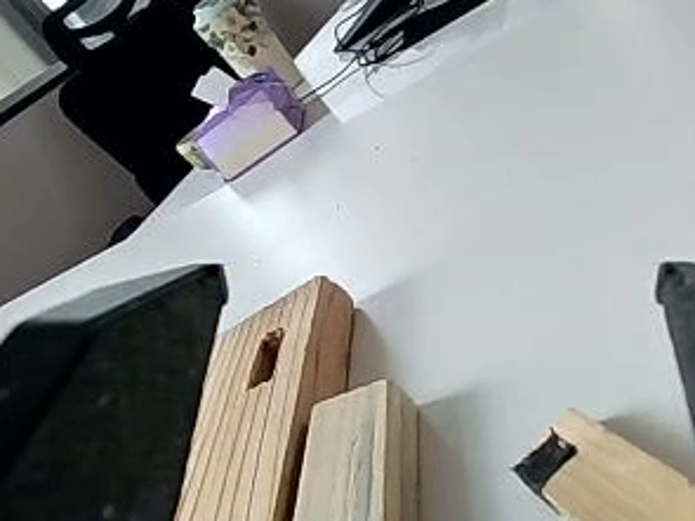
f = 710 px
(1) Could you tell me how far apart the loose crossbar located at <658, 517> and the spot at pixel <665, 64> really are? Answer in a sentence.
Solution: The estimated distance from the spot at pixel <665, 64> to the loose crossbar located at <658, 517> is 255 mm.
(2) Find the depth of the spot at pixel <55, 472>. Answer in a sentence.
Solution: The camera sees the spot at pixel <55, 472> at a depth of 71 mm.
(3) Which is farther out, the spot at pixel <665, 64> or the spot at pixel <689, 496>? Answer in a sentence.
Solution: Of the spot at pixel <665, 64> and the spot at pixel <689, 496>, the more distant from the viewpoint is the spot at pixel <665, 64>.
